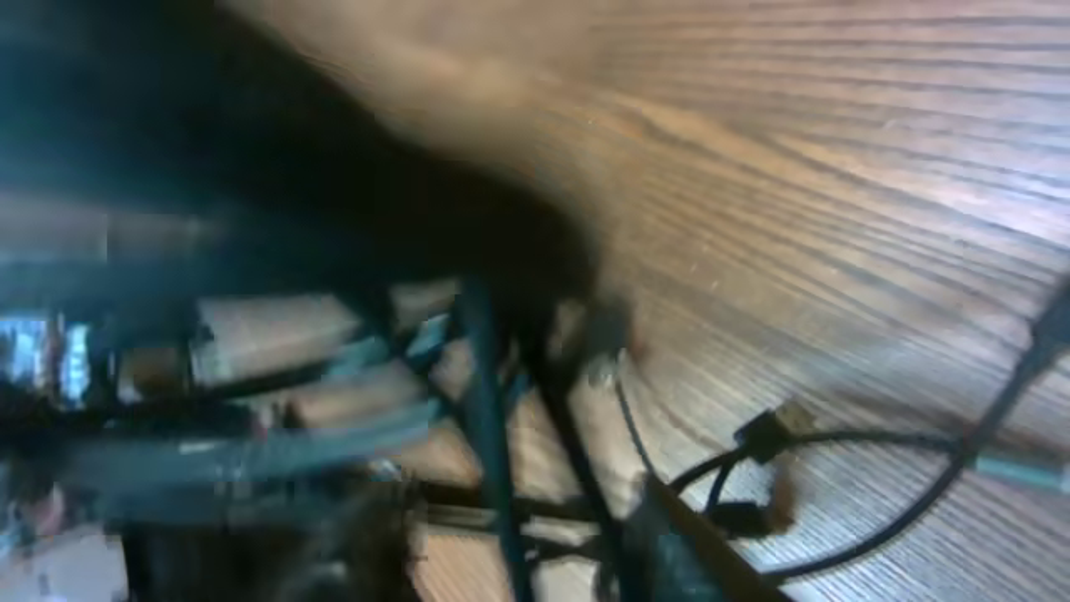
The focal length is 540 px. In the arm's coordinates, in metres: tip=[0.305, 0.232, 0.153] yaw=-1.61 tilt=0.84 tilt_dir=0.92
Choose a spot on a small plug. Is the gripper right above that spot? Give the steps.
Small plug: at (769, 433)
Spot straight below the gripper: (807, 392)
Gap right in the picture ~ -0.015 m
Gap up in the picture ~ -0.020 m
Picture right, in the arm's axes = (cos(yaw), sin(yaw)) = (cos(-1.61), sin(-1.61)) = (-0.039, -0.999)
Picture up, in the arm's axes = (-sin(yaw), cos(yaw)) = (0.999, -0.039)
Move = gap right * picture right + gap up * picture up = -0.015 * (-0.039, -0.999) + (-0.020) * (0.999, -0.039) = (-0.019, 0.016) m
Goal = tip + move = (0.305, 0.232) + (-0.019, 0.016) = (0.286, 0.248) m
Length of the move = sqrt((-0.019)**2 + 0.016**2) = 0.025 m
Lined up (within 0.02 m)? 0.025 >= 0.02, so no
